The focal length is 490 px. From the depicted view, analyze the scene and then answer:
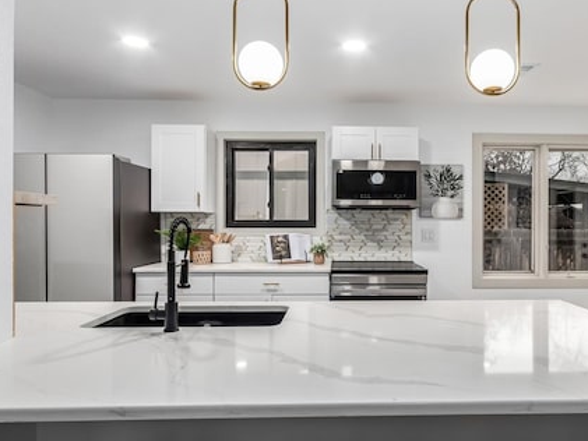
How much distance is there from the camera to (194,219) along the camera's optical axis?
451 cm

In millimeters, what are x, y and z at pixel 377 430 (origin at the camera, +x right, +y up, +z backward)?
(256, -632, -1464)

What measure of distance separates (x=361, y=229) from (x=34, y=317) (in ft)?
9.66

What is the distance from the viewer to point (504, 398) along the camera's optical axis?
3.23 feet

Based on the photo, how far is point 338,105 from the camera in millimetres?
4373

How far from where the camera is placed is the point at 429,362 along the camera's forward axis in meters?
1.24

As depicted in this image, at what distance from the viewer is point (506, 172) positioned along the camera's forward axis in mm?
4429

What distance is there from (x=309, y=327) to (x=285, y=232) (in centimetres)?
280

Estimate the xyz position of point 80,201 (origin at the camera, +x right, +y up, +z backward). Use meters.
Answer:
(-1.46, 0.14, -3.54)

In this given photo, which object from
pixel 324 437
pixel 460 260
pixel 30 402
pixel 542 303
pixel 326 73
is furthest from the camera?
pixel 460 260

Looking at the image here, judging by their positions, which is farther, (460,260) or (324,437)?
(460,260)

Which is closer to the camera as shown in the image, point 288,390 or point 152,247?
point 288,390

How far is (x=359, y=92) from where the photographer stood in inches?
156

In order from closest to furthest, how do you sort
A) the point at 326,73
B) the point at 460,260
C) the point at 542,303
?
the point at 542,303
the point at 326,73
the point at 460,260

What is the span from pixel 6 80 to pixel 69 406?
0.97 metres

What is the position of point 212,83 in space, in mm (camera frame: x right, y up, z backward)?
(-616, 1071, -3825)

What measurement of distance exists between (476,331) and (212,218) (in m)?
3.24

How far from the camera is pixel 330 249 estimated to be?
14.5 ft

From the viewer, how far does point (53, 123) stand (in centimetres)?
453

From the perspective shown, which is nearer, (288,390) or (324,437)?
(288,390)

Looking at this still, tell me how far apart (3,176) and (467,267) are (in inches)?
149

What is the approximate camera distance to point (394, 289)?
12.3 ft

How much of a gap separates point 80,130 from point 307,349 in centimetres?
385
